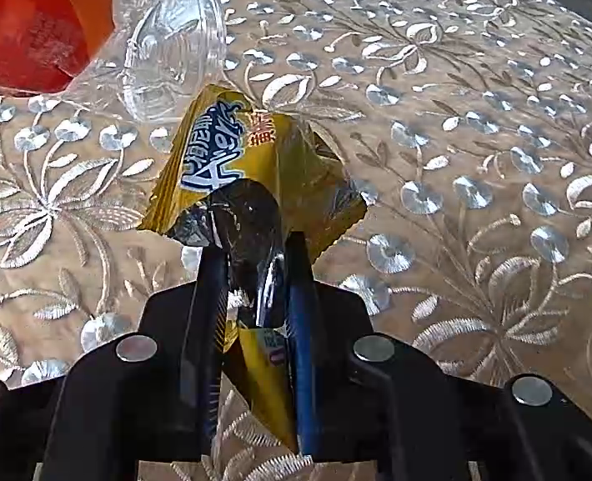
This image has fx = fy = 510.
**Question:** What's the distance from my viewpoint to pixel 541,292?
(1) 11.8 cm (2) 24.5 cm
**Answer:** 2

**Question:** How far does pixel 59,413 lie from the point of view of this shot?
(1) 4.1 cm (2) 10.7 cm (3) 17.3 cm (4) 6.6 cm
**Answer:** 4

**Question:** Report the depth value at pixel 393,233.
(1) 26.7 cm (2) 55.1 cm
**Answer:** 1

